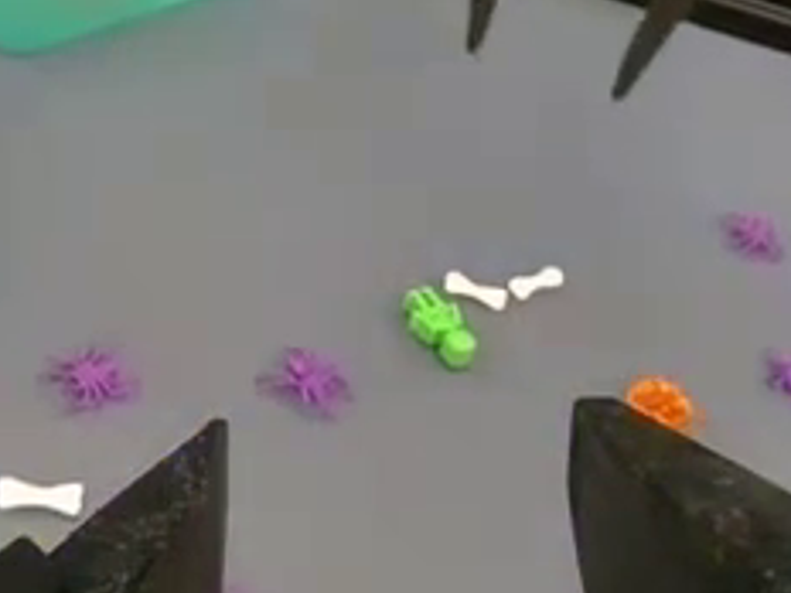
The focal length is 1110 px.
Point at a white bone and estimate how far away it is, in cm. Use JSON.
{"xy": [15, 492], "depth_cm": 32.1}
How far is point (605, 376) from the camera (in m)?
0.42
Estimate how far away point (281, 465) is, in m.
0.35
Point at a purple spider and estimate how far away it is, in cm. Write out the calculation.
Location: (305, 376)
Endpoints: (276, 365), (349, 402)
Apparent span = √((349 − 276)² + (402 − 365)²) = 82 px
True span ≈ 2.8 cm
Depth = focal length × true span ÷ apparent span = 1110 × 2.8 ÷ 82 = 37.9 cm
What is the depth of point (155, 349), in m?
0.38
